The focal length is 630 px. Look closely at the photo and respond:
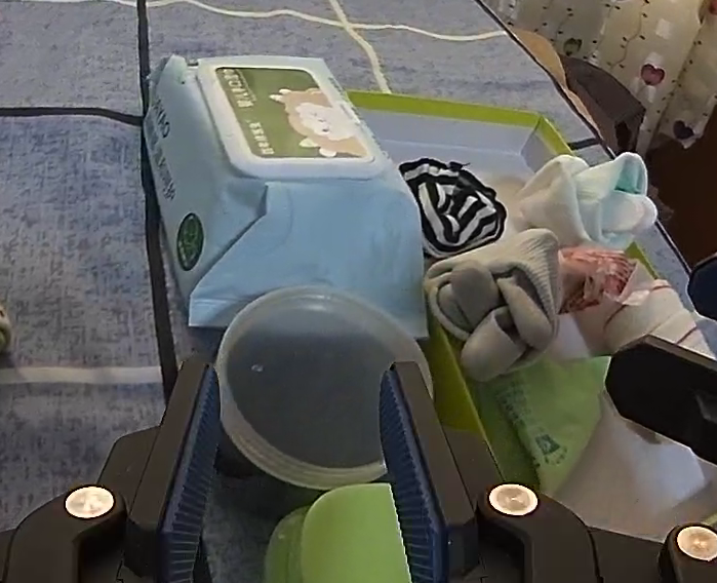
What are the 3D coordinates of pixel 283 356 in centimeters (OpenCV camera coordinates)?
(-2.3, 2.1, 19.8)

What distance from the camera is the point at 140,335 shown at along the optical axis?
248 millimetres

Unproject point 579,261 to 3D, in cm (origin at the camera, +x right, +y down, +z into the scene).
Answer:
(11.0, -1.3, 30.1)

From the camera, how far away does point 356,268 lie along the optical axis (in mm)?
242

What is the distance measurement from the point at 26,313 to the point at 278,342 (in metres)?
0.116

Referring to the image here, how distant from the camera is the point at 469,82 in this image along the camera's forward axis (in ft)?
1.529

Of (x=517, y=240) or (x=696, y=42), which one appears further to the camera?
(x=696, y=42)

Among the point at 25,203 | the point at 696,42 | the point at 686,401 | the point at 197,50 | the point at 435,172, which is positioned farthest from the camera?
the point at 696,42

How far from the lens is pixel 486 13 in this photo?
0.556 metres

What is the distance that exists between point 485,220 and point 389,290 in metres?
0.104

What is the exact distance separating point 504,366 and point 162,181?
0.172 m

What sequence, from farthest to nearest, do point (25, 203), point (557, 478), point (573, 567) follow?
point (25, 203)
point (557, 478)
point (573, 567)

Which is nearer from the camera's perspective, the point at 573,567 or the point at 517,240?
the point at 573,567

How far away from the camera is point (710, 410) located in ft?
0.356

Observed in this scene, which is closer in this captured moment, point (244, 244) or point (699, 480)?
point (244, 244)

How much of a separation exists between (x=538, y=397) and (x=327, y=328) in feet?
0.386

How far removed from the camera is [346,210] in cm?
23.8

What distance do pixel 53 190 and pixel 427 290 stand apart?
0.183 meters

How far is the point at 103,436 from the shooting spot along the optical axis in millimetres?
213

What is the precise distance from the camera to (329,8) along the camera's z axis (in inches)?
19.41

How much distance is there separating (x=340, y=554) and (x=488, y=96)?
386 mm

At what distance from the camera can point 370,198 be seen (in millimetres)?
245

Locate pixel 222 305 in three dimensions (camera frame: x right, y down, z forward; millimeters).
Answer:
(-50, 5, 228)
